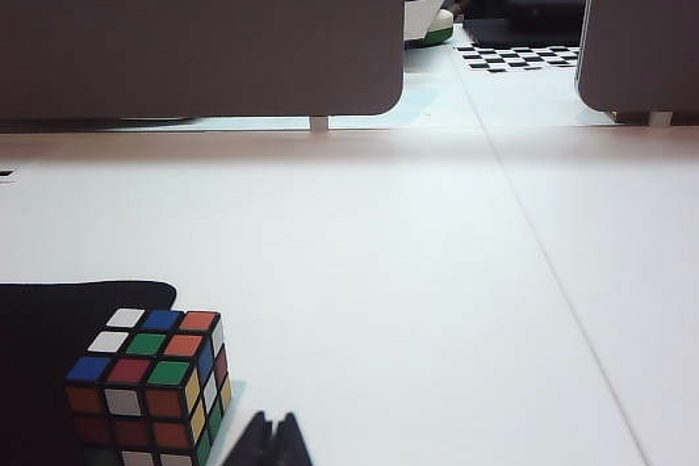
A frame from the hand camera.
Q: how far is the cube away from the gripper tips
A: About 18.9 cm from the cube.
